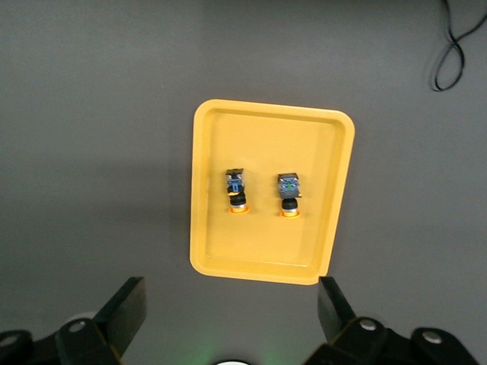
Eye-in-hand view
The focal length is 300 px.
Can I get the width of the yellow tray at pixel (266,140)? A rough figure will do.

The yellow tray at pixel (266,140): about 26 cm.

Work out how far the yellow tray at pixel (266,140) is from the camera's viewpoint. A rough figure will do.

Depth: 52 cm.

